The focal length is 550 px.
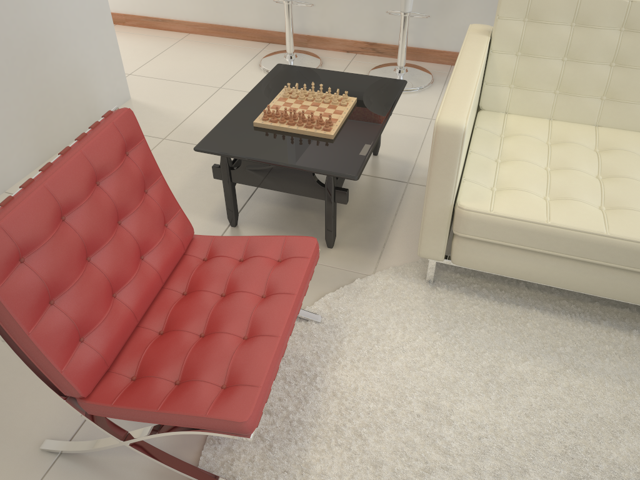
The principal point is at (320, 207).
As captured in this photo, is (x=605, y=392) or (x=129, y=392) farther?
(x=605, y=392)

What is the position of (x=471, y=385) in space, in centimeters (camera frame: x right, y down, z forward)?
(50, 59, 183)

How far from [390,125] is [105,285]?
2.10 metres

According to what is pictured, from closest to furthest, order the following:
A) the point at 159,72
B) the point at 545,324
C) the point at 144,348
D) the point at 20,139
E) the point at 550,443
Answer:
1. the point at 144,348
2. the point at 550,443
3. the point at 545,324
4. the point at 20,139
5. the point at 159,72

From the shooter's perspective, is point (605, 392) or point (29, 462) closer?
point (29, 462)

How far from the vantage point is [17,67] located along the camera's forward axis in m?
2.66

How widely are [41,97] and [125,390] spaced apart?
197 centimetres

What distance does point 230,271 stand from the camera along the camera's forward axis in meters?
1.76

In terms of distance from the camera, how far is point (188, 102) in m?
3.50

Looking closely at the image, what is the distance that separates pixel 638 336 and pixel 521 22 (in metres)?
1.29

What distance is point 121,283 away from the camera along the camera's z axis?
158 cm

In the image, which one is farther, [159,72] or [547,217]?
[159,72]

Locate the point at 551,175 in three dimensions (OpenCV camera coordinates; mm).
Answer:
(853, -118, 2039)

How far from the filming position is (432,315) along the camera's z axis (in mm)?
2057

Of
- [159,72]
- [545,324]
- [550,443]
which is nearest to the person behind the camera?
[550,443]

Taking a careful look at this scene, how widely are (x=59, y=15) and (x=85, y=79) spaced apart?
0.38 meters

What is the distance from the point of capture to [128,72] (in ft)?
12.7

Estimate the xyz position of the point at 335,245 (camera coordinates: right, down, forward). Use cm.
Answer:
(7, 16, 240)

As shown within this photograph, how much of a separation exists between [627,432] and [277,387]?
3.59 feet

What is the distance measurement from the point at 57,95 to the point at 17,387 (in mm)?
1671

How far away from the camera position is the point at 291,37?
381cm

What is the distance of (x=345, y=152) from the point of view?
87.1 inches

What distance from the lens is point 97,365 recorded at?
57.2 inches
